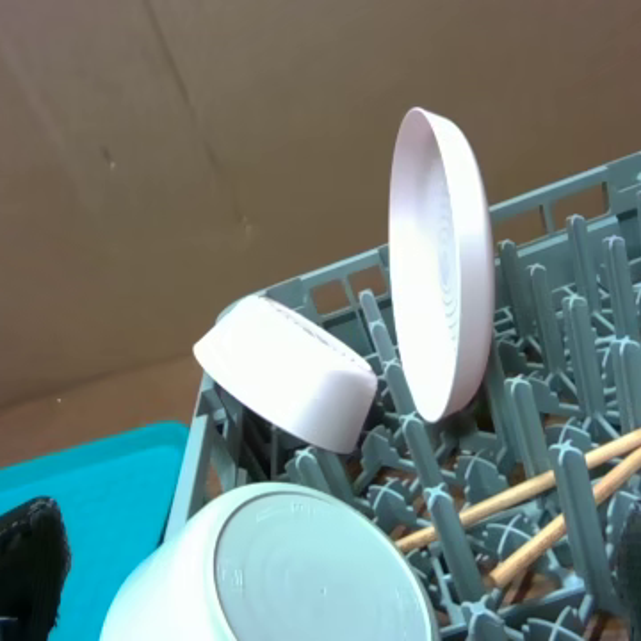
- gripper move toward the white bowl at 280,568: 0.020 m to the left / 0.083 m down / 0.067 m forward
